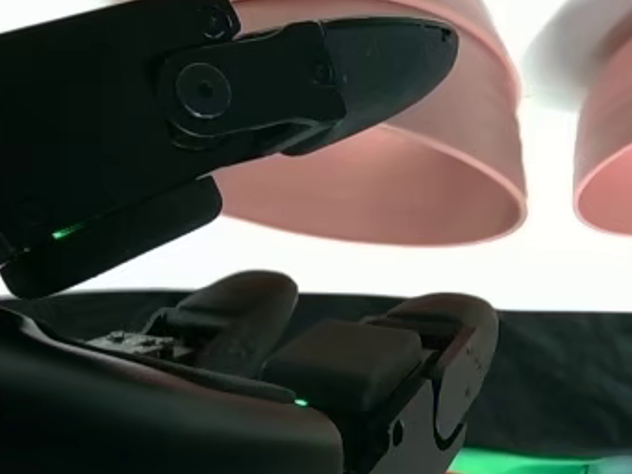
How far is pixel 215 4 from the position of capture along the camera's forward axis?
0.303ft

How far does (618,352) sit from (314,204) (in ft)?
2.337

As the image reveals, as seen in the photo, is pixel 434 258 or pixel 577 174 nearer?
pixel 577 174

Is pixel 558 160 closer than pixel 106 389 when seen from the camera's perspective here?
No

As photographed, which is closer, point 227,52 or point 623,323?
point 227,52

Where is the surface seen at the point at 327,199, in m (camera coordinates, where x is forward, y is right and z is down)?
(0.250, 0.004, -0.013)

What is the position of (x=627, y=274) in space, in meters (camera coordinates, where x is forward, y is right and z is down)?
(0.541, 0.237, 0.029)

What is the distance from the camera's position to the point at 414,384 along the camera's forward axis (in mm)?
121

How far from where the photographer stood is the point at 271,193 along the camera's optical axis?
9.75 inches

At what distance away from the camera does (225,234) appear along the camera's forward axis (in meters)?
0.425

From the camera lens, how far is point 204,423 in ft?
0.239

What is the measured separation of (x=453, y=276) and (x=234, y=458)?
46.2 centimetres

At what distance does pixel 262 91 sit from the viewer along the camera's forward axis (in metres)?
0.095

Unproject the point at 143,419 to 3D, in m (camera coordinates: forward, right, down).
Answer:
(0.068, -0.016, 0.017)

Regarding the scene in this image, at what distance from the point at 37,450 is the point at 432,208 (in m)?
0.193

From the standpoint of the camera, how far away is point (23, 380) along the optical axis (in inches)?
2.45

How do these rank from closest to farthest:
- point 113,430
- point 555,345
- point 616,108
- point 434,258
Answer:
point 113,430 → point 616,108 → point 434,258 → point 555,345

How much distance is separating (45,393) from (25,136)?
2.9cm

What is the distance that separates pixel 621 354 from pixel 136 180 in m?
0.865

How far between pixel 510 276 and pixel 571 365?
36.0 centimetres

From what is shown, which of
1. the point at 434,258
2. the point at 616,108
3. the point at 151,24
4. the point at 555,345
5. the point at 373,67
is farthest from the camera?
the point at 555,345

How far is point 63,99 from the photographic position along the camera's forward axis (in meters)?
0.080

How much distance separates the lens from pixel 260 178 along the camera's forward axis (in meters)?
0.248
